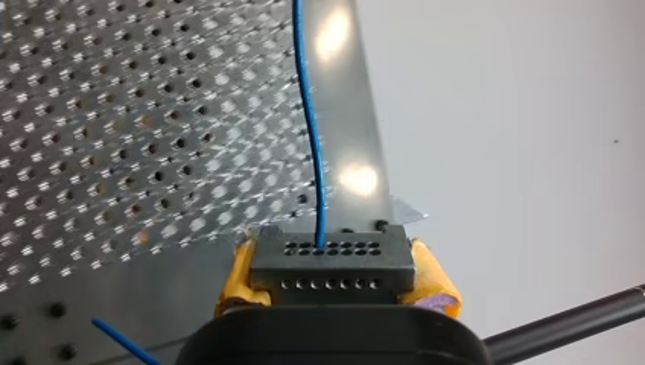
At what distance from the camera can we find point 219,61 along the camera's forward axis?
0.34m

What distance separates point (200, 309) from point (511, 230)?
0.28 m

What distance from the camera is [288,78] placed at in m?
0.35

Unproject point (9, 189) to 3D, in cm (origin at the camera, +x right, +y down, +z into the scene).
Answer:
(-21.1, -0.4, 30.8)

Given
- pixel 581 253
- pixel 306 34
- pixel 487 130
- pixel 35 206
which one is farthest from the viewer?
pixel 581 253

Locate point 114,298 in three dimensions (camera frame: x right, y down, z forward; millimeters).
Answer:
(-148, 73, 325)

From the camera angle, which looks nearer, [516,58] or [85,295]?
[85,295]

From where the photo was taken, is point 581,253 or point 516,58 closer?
point 516,58

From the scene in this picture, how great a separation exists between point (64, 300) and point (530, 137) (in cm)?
39.5

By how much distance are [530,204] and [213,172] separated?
282 mm

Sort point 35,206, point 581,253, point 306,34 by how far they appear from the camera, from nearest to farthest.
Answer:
point 35,206, point 306,34, point 581,253

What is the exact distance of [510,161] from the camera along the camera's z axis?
40.9 centimetres

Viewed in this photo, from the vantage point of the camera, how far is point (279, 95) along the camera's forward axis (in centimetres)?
34.6

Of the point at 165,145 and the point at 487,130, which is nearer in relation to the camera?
the point at 165,145

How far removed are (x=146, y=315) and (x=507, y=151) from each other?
0.33 meters

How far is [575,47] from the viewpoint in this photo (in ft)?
1.36

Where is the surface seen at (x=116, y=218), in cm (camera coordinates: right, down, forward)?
(-14.6, 1.6, 32.3)

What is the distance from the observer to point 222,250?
1.116 feet

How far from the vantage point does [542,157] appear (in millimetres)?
415

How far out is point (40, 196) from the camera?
0.31m

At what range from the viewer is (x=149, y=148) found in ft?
1.08

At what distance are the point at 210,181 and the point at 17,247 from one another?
13.4cm

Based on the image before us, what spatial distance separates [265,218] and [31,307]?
0.17 metres
